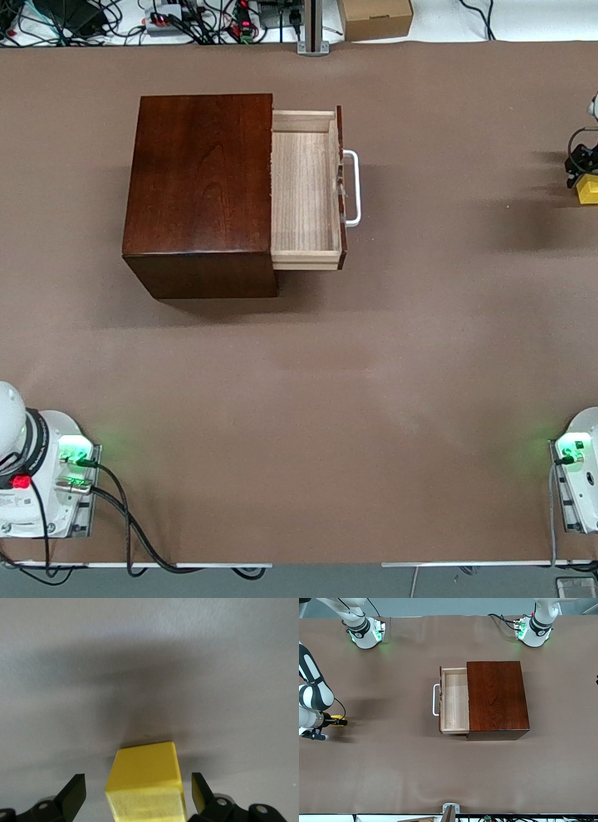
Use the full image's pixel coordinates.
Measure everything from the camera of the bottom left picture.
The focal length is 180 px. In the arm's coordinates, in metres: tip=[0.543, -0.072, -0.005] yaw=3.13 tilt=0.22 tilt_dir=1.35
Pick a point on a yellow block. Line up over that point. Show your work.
Yellow block: pixel (145, 785)
Where the gripper would land: (139, 776)
Error right in the image ≈ 0.010 m
Error up in the image ≈ 0.028 m (measured in the arm's xy plane; from this camera angle, the point appears below the landing spot)
Image right, in the arm's axes = (cos(yaw), sin(yaw)) = (cos(3.13), sin(3.13)) = (-1.000, 0.012)
Image up, in the arm's axes = (-sin(yaw), cos(yaw)) = (-0.012, -1.000)
Move = error right · image right + error up · image up = 0.010 · (-1.000, 0.012) + 0.028 · (-0.012, -1.000) = (-0.010, -0.028) m
New position = tip + move = (0.543, -0.072) + (-0.010, -0.028) = (0.533, -0.100) m
Distance to move = √((-0.010)² + (-0.028)²) = 0.030 m
Already lined up (within 0.02 m)? 0.030 ≥ 0.02, so no
